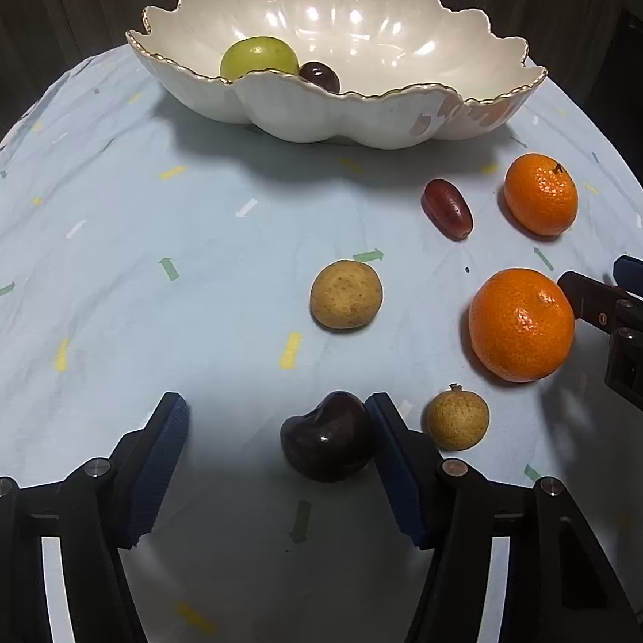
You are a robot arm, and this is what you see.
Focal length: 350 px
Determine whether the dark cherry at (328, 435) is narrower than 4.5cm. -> Yes.
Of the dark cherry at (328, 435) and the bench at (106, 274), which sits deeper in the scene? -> That's the bench.
